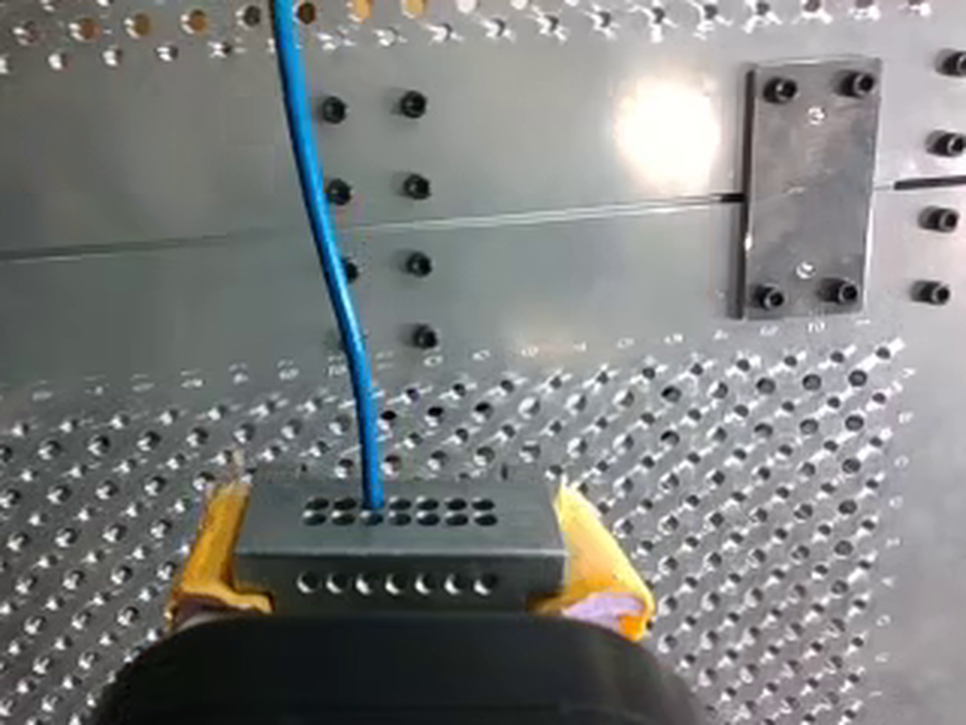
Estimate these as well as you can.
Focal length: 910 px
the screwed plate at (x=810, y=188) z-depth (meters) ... 0.359
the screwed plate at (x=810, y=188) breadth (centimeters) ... 5.0
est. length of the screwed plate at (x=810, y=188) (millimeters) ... 98
